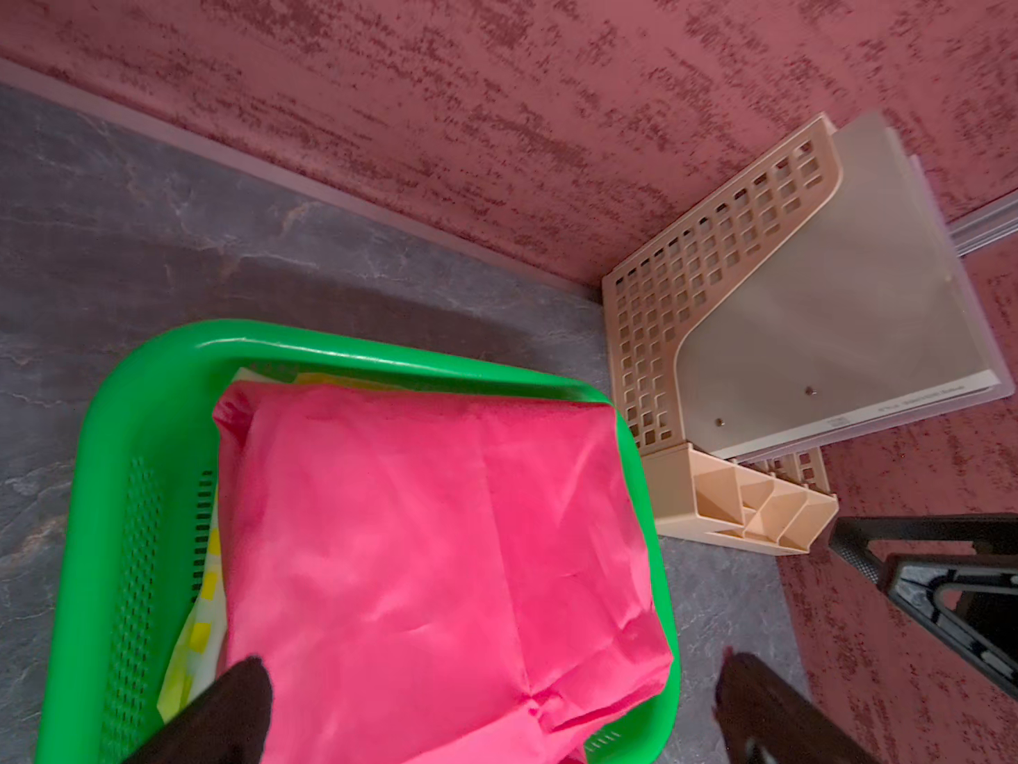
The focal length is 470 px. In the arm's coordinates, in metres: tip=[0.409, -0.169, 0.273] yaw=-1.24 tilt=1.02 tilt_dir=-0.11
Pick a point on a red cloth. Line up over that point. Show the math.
Red cloth: pixel (437, 554)
Going straight down, the gripper lands at: (295, 653)
Gap right in the picture ≈ 0.064 m
Gap up in the picture ≈ 0.046 m
Picture right, in the arm's axes = (cos(yaw), sin(yaw)) = (cos(-1.24), sin(-1.24)) = (0.325, -0.946)
Picture up, in the arm's axes = (-sin(yaw), cos(yaw)) = (0.946, 0.325)
Move = gap right × picture right + gap up × picture up = 0.064 × (0.325, -0.946) + 0.046 × (0.946, 0.325) = (0.064, -0.046) m
Goal = tip + move = (0.409, -0.169) + (0.064, -0.046) = (0.473, -0.215) m
Length of the move = √(0.064² + (-0.046)²) = 0.079 m
Lined up before moving (within 0.02 m)? 0.079 ≥ 0.02, so no
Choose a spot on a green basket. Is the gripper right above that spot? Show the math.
Green basket: pixel (145, 476)
Going straight down, the gripper lands at: (295, 653)
Gap right in the picture ≈ -0.077 m
Gap up in the picture ≈ 0.077 m
Picture right, in the arm's axes = (cos(yaw), sin(yaw)) = (cos(-1.24), sin(-1.24)) = (0.325, -0.946)
Picture up, in the arm's axes = (-sin(yaw), cos(yaw)) = (0.946, 0.325)
Move = gap right × picture right + gap up × picture up = -0.077 × (0.325, -0.946) + 0.077 × (0.946, 0.325) = (0.048, 0.098) m
Goal = tip + move = (0.409, -0.169) + (0.048, 0.098) = (0.457, -0.071) m
Length of the move = √(0.048² + 0.098²) = 0.109 m
Lined up (within 0.02 m)? 0.109 ≥ 0.02, so no
